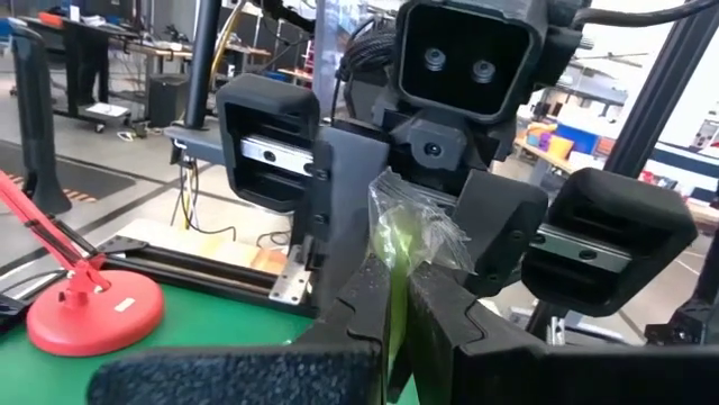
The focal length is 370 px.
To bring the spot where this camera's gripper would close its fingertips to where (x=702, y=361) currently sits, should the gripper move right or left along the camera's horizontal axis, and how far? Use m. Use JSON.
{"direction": "right", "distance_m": 0.023}

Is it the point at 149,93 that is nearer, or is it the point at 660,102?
the point at 660,102

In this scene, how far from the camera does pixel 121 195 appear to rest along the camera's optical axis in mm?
2569

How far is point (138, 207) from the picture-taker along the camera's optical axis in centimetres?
246.6

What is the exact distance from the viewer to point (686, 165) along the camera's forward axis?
4.120ft

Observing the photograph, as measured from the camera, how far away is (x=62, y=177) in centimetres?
259.4

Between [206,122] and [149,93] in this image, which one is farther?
[149,93]

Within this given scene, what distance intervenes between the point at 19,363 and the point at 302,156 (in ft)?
1.559

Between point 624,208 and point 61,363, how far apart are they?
21.82 inches

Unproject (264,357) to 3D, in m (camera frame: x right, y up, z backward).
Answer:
(-0.010, -0.015, -0.035)

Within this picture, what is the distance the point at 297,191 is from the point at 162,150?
3922 mm

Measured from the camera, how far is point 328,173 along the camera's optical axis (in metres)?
0.142

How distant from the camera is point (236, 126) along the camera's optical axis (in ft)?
0.532

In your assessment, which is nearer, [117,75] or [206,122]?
[206,122]

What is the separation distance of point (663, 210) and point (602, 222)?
0.021 metres

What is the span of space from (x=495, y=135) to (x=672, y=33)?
441mm

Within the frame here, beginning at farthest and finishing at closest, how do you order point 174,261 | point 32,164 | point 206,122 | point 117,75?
point 117,75 → point 32,164 → point 206,122 → point 174,261

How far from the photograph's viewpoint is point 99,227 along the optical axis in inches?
85.03

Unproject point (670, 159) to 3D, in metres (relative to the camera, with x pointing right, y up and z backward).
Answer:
(1.079, 0.165, -1.262)

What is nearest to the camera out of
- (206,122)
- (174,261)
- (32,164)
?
(174,261)

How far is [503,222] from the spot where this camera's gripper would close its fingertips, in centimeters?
4.5

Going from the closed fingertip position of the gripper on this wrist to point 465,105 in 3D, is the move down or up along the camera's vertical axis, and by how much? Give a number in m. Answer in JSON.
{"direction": "up", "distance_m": 0.059}

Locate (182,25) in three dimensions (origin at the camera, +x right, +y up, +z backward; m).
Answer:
(-2.111, 2.117, -4.225)

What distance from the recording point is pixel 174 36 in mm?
4207

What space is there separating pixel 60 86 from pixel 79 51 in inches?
21.29

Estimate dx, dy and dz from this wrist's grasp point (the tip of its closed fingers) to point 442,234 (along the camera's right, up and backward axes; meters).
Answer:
(0.014, 0.010, -0.001)

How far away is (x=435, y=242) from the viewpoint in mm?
108
